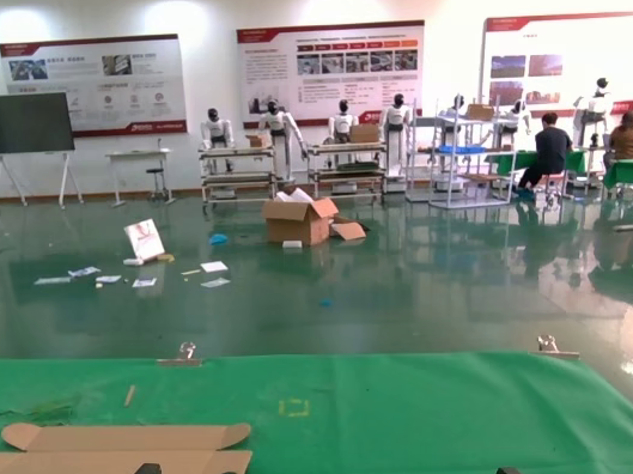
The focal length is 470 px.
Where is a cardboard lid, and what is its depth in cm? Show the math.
Position in the image: (25, 436)
Opposite edges: (2, 437), (244, 438)
Span in the image = √((244 - 2)² + (438 - 437)²) = 242 px
True span ≈ 29.8 cm
Distance from the camera = focal length · true span / span in the image = 470 · 29.8 / 242 = 57.9 cm
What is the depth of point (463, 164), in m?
6.72
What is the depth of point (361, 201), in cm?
680.8
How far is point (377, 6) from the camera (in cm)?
656.6
